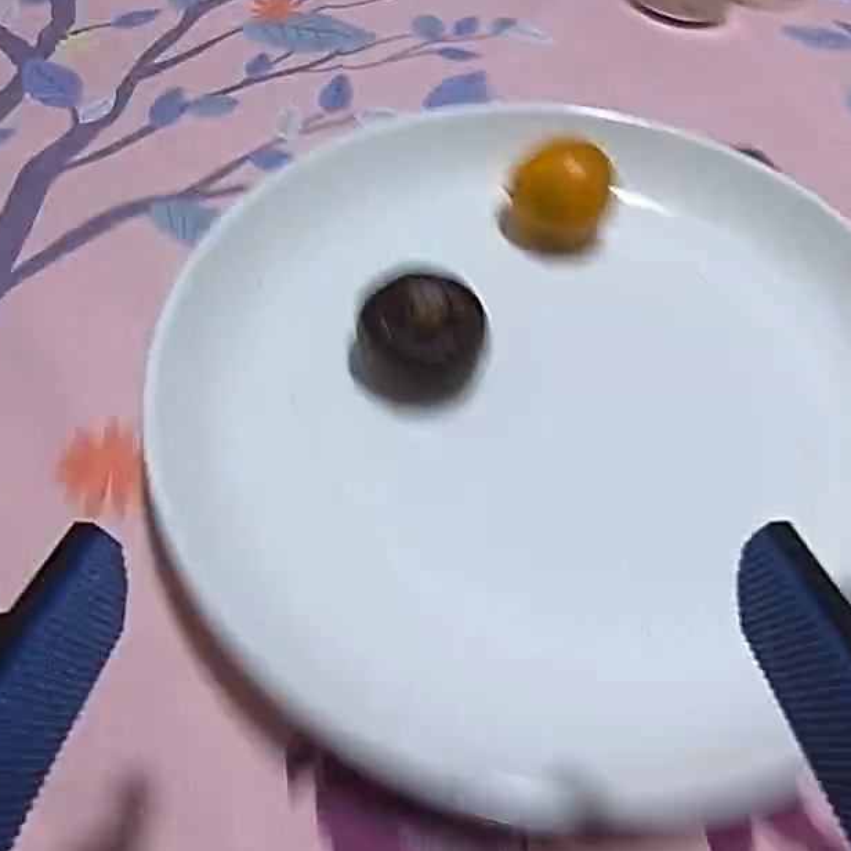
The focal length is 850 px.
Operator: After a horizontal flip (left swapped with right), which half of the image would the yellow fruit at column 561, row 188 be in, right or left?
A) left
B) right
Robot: A
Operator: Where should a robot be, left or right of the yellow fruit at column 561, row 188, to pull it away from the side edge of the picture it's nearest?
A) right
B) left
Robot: B
